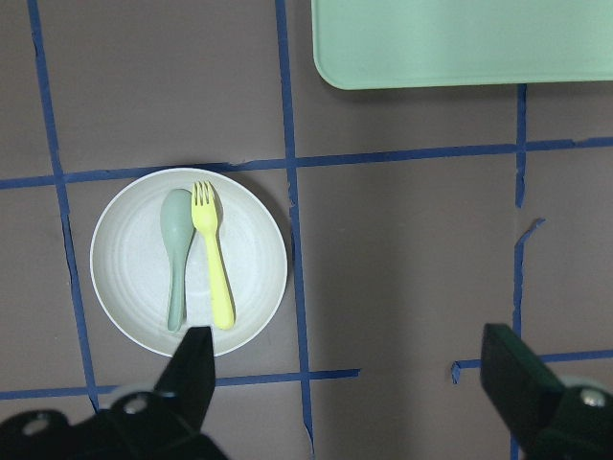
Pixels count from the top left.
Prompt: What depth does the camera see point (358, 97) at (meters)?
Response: 0.447 meters

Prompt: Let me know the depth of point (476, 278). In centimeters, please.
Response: 48.2 centimeters

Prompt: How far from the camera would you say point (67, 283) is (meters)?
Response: 0.477 meters

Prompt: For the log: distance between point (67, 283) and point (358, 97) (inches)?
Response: 14.3 inches

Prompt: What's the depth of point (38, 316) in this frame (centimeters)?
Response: 48.1 centimeters

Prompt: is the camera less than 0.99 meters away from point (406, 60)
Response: yes

